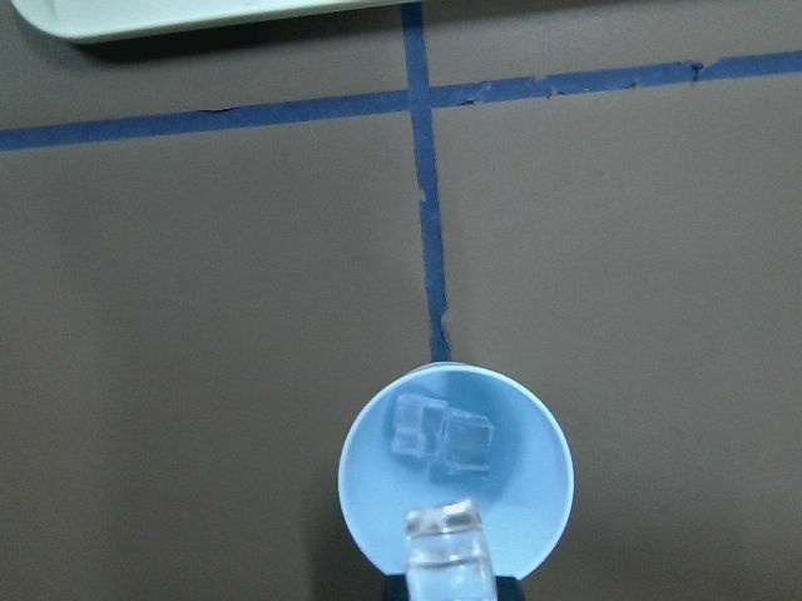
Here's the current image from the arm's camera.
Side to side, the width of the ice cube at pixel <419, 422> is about 0.022 m.
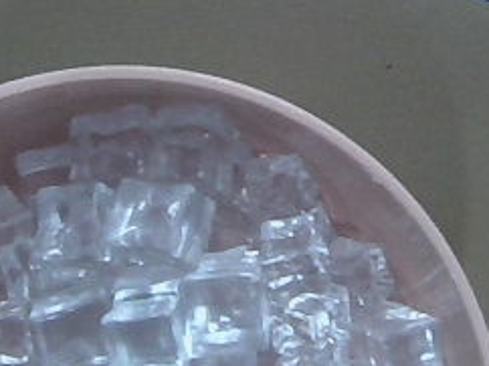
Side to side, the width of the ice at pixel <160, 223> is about 0.031 m.
